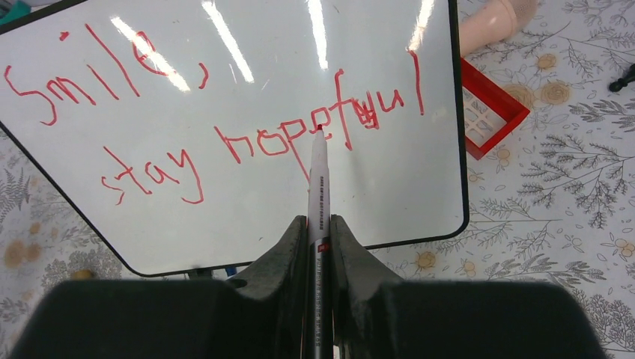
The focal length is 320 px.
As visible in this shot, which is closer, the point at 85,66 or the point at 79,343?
the point at 79,343

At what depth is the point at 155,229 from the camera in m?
0.37

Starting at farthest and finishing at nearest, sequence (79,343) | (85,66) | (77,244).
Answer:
1. (77,244)
2. (85,66)
3. (79,343)

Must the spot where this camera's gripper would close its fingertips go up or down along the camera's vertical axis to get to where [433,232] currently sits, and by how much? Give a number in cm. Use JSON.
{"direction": "down", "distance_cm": 3.2}

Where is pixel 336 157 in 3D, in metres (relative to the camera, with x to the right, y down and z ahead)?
(0.015, -0.023, 0.294)

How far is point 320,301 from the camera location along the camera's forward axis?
0.10m

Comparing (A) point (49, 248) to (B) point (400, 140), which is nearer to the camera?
(B) point (400, 140)

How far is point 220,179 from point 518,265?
0.32 meters

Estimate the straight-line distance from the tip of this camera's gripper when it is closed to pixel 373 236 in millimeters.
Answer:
208

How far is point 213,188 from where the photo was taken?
0.33m

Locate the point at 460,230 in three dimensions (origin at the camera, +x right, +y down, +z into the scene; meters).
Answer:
(0.143, 0.049, 0.329)

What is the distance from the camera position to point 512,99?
335 millimetres

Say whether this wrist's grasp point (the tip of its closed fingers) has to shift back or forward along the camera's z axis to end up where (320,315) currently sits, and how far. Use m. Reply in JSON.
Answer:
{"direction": "back", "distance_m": 0.049}

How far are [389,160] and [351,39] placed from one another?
10.8 centimetres

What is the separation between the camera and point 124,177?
33.3cm

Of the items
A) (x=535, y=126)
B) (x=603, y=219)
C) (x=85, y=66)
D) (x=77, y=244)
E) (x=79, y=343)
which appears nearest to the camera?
(x=79, y=343)

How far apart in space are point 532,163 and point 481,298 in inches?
15.13

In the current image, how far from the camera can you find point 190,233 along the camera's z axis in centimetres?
37.0

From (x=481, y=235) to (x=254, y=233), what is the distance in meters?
0.25

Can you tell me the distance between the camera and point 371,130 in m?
0.28

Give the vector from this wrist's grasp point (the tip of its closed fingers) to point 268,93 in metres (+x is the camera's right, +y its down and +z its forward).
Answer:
(-0.042, -0.092, 0.116)

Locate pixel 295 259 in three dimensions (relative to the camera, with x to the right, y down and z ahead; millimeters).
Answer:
(-7, 22, 94)

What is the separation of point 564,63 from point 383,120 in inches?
9.94

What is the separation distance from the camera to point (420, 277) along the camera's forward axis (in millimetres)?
359

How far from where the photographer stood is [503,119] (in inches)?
14.32

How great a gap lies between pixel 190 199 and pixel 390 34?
0.820 feet

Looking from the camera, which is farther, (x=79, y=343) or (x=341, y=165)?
(x=341, y=165)
